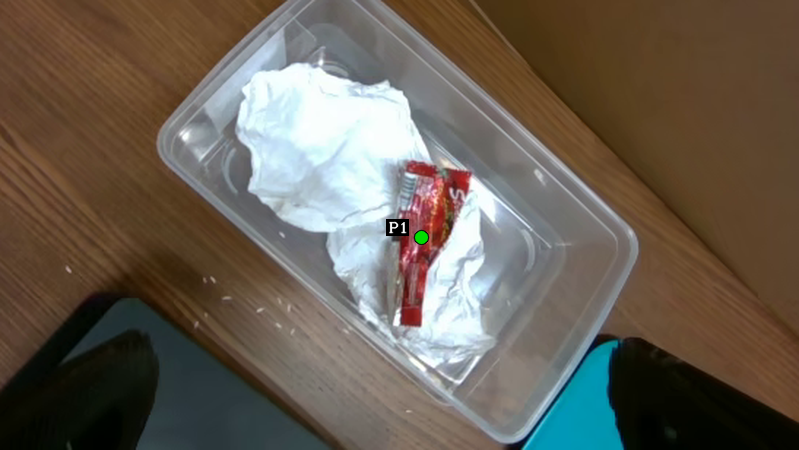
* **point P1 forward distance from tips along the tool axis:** 10 inches
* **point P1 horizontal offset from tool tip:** 1 inch right
